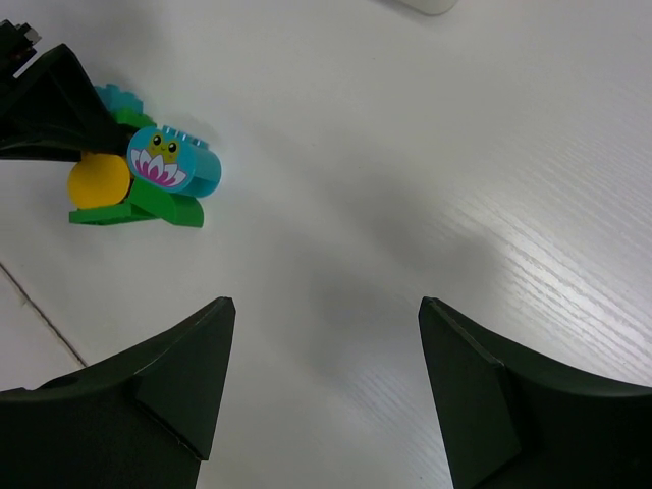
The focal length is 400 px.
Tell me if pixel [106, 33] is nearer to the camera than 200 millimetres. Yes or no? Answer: No.
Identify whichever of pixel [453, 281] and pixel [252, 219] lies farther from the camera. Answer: Pixel [252, 219].
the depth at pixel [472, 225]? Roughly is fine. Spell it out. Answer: Two hundred forty-four millimetres.
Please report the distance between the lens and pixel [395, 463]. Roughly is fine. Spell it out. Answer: Two hundred fifty-eight millimetres.
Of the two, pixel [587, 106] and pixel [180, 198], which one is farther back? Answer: Pixel [180, 198].
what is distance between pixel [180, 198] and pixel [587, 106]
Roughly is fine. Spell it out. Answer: Two hundred sixty-six millimetres.
